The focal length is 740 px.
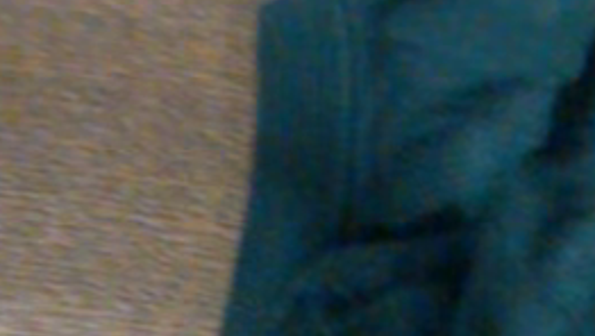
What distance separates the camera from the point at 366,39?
16.3cm

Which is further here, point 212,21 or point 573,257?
point 212,21

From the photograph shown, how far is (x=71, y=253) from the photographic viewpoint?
0.533ft

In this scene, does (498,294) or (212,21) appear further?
(212,21)

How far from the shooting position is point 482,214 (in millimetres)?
154

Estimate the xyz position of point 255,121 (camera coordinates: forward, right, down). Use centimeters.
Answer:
(16.5, -0.9, -1.0)

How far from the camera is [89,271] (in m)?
0.161

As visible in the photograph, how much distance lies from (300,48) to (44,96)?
5.7 cm

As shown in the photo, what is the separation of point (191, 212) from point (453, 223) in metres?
0.056

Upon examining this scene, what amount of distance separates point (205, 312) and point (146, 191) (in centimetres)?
2.9

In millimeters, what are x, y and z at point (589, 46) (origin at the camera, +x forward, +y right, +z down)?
(160, 66, -28)

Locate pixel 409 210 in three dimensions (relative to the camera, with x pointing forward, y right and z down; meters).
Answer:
(0.155, 0.024, 0.009)

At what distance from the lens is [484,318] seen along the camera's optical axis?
0.146m

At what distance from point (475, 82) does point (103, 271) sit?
8.9cm

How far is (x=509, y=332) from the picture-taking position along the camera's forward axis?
144 millimetres

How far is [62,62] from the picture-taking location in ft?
0.569

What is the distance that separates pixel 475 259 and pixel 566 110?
0.040m

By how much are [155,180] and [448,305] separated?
68 millimetres

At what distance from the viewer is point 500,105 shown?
0.516 ft

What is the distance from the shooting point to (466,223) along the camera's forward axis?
15.4 centimetres
